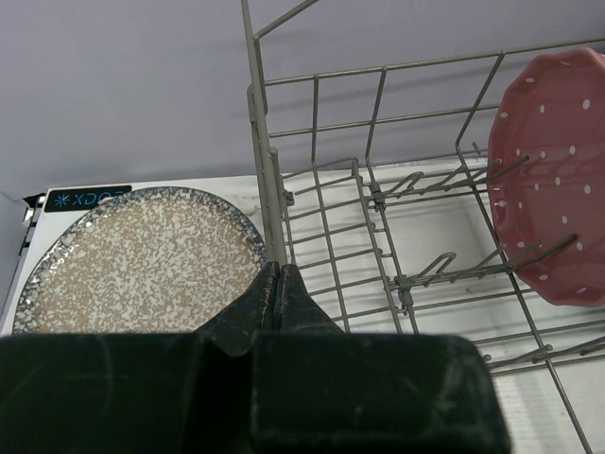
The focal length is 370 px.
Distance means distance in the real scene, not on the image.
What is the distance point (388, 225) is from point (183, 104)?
0.260 m

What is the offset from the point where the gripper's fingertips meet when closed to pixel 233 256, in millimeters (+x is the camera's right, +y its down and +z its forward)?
(-63, 12, 266)

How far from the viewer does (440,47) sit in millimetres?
337

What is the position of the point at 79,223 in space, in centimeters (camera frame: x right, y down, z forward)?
(-25.3, -0.8, 43.3)

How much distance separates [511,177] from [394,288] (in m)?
0.156

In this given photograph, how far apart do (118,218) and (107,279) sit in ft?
0.249

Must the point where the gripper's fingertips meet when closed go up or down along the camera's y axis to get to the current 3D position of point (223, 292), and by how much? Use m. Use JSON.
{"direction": "down", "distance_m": 0.050}

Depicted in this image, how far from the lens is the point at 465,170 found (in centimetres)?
43.5

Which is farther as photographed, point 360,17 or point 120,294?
point 120,294

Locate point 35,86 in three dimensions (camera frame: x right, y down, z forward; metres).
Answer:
(-0.248, -0.137, 0.350)

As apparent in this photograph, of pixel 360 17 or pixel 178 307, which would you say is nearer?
pixel 360 17

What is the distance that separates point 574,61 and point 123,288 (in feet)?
1.496

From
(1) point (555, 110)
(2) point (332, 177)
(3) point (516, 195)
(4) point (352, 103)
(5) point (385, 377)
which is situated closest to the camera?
(5) point (385, 377)

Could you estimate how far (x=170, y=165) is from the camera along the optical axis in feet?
1.540

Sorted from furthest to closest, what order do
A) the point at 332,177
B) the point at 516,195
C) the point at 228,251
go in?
1. the point at 332,177
2. the point at 228,251
3. the point at 516,195

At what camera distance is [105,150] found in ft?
1.433

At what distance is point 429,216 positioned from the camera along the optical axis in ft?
1.408

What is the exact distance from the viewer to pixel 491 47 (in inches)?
13.40

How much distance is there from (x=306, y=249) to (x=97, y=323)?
0.777ft

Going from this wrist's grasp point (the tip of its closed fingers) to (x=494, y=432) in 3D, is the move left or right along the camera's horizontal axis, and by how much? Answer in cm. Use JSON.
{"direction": "right", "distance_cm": 2.1}

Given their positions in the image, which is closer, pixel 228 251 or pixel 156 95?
pixel 156 95

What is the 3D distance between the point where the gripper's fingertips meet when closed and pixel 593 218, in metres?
0.256

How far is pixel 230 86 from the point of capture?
367mm

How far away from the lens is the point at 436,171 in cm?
45.3

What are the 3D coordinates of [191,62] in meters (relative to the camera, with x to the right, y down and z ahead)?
(-0.096, -0.155, 0.340)

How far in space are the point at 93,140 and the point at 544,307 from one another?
52.0cm

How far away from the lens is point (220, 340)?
0.241 feet
